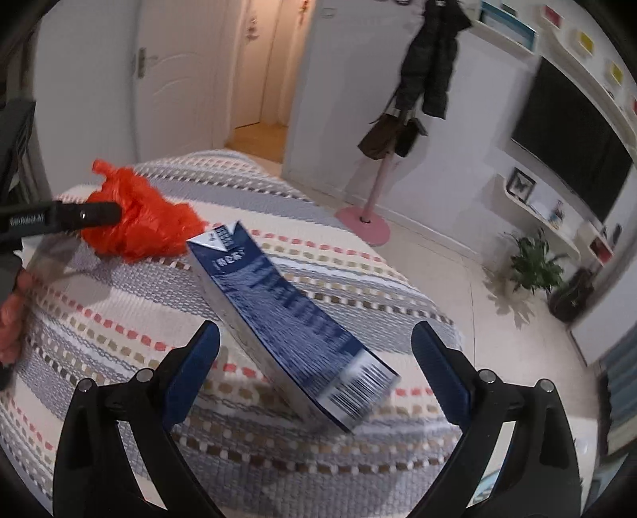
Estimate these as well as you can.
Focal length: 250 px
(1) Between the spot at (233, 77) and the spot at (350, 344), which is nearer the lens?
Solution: The spot at (350, 344)
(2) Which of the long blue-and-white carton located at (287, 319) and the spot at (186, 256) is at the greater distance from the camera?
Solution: The spot at (186, 256)
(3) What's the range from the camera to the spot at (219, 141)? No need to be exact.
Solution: 75 inches
